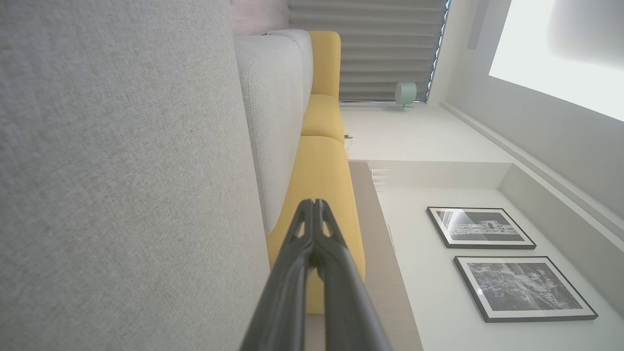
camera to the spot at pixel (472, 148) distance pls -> 7.4 feet
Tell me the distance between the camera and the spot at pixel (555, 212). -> 5.2 feet
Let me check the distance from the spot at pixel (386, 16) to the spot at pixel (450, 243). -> 9.9 feet
